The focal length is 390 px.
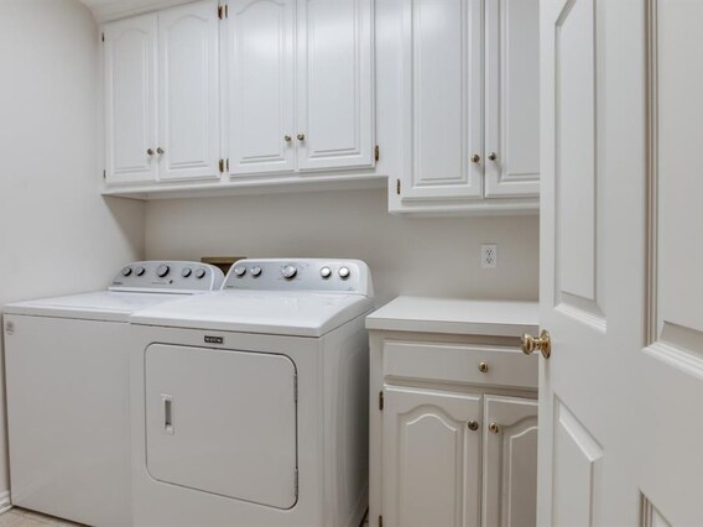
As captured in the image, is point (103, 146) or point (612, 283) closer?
point (612, 283)

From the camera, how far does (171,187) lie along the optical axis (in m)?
2.10

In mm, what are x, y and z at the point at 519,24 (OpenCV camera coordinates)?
(647, -923, 1506)

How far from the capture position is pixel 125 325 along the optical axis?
5.21 feet

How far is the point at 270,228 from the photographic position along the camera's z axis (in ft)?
7.43

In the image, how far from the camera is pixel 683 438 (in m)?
0.40

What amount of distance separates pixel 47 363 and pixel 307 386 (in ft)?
4.08

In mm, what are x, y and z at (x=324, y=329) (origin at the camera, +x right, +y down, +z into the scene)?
(-87, 218, 1295)

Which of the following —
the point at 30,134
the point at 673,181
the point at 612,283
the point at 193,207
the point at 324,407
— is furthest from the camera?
the point at 193,207

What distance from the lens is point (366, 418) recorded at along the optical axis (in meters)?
1.67

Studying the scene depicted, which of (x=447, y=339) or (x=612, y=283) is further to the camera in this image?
(x=447, y=339)

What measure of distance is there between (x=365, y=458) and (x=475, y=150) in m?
1.37

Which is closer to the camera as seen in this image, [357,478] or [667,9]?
[667,9]

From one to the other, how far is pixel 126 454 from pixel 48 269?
3.36ft

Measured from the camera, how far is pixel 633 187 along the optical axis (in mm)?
507

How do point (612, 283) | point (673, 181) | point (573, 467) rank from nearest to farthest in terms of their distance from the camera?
1. point (673, 181)
2. point (612, 283)
3. point (573, 467)

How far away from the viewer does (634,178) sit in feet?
1.65

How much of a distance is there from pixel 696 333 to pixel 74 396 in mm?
2045

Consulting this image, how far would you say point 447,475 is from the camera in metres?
1.36

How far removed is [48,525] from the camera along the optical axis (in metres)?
1.73

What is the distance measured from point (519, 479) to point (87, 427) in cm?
170

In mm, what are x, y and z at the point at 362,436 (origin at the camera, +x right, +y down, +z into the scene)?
(44, 710, 1617)

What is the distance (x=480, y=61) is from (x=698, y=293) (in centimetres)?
145
